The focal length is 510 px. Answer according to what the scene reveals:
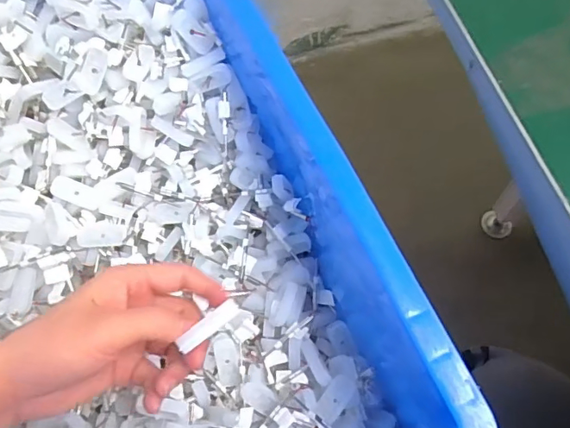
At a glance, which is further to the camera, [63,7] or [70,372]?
[63,7]

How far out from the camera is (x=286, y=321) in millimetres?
445

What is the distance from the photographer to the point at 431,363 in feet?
0.870

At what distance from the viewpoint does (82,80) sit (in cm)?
45.1

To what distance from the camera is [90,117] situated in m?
0.469

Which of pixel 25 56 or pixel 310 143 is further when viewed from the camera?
pixel 25 56

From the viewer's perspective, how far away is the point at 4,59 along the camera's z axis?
43.9cm

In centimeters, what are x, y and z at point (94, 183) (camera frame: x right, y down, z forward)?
(-17.9, -2.9, 47.4)

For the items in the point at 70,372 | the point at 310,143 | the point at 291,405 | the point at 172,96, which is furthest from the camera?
the point at 172,96

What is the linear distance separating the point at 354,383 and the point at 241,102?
0.884 ft

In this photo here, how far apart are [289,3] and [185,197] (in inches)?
31.08

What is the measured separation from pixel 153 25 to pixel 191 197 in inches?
6.28

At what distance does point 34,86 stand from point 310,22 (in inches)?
33.00

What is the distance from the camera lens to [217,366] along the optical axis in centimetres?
44.6

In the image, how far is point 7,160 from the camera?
454mm

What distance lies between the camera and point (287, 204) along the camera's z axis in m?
0.473

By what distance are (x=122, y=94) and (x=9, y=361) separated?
26.8cm

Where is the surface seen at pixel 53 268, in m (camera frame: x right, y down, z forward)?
(-0.202, 0.048, 0.440)

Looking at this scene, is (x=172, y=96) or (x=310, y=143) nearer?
(x=310, y=143)

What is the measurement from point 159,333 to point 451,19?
0.270 meters

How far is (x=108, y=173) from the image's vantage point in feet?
1.582

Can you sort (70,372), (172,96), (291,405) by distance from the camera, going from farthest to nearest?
(172,96) > (291,405) > (70,372)

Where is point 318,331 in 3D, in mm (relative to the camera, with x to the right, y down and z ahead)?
(31, 110, 473)
